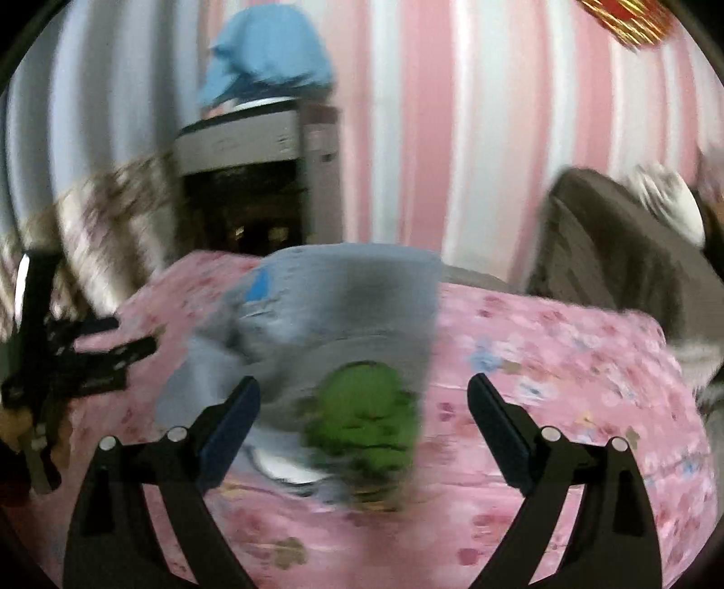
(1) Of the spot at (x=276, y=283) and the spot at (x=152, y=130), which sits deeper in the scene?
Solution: My answer is the spot at (x=152, y=130).
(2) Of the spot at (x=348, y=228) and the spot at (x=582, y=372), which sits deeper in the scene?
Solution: My answer is the spot at (x=348, y=228).
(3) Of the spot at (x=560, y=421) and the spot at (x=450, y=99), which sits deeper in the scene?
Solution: My answer is the spot at (x=450, y=99).
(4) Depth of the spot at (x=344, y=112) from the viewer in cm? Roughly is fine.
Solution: 69 cm from the camera.
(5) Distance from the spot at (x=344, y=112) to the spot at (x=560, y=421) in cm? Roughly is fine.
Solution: It's about 86 cm.
